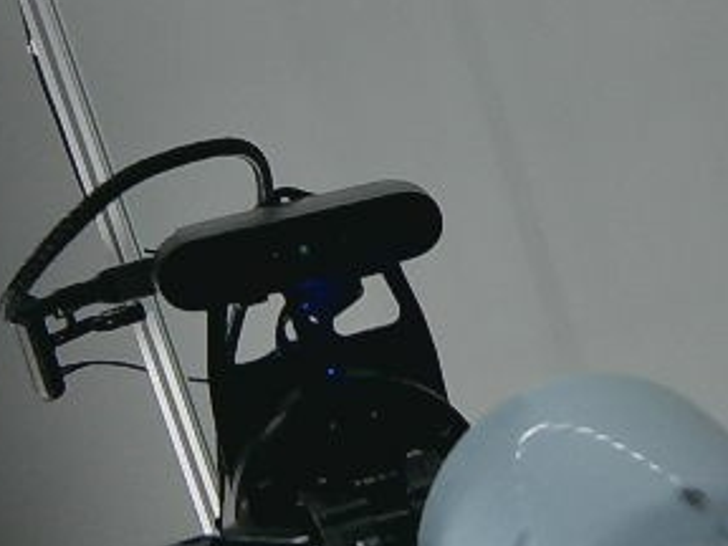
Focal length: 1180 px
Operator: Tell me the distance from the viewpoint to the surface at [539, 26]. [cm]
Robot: roughly 240.5 centimeters
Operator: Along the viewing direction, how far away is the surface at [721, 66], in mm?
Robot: roughly 2361 millimeters
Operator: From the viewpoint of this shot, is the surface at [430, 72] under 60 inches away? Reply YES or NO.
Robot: NO
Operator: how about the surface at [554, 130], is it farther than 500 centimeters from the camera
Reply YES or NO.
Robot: NO
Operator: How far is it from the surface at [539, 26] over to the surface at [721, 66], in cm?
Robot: roughly 38.9 centimeters
